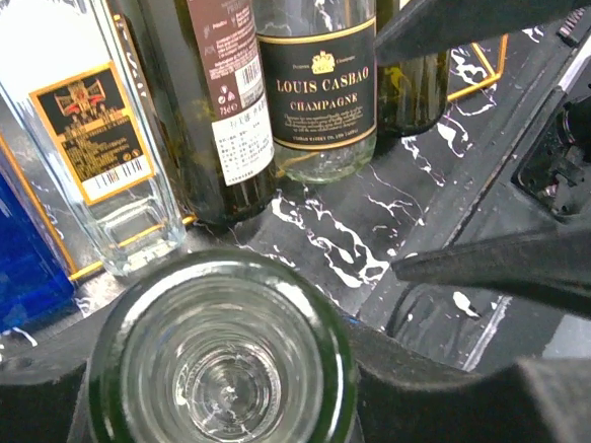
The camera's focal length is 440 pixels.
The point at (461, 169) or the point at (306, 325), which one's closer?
the point at (306, 325)
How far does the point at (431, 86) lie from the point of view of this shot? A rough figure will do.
~14 inches
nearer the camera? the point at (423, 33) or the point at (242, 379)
the point at (242, 379)
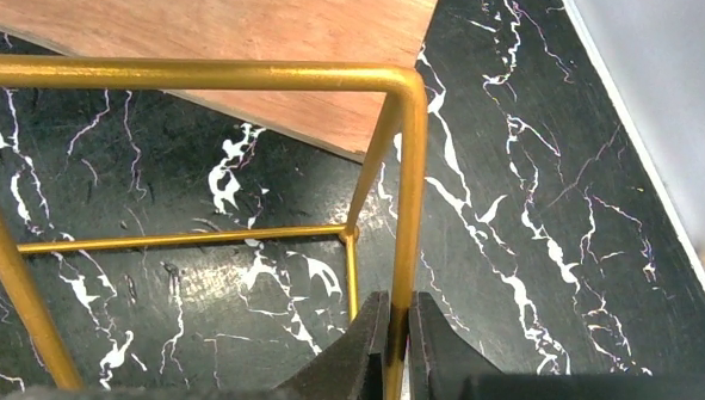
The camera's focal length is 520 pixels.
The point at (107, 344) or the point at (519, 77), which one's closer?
the point at (107, 344)
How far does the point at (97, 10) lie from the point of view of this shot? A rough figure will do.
~12 inches
